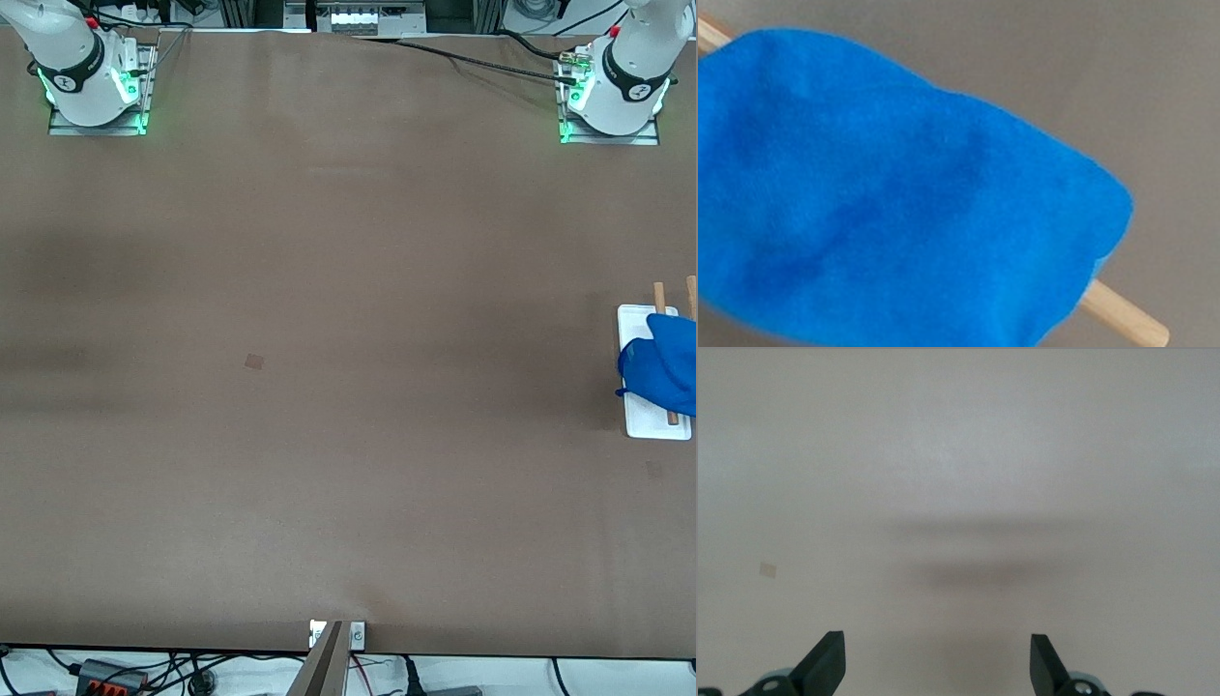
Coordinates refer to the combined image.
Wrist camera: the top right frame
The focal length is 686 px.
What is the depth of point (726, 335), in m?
0.339
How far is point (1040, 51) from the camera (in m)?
0.389
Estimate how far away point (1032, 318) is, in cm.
21.5
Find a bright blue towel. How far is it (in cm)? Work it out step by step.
Position in the image: (868, 210)
Opposite edges: (790, 337), (911, 70)
Size in pixels = √((911 − 790)² + (337 − 70)²) = 293 px
Actual size ≈ 9.3 cm
Depth = focal length × actual size / size in pixels = 686 × 9.3 / 293 = 21.8 cm
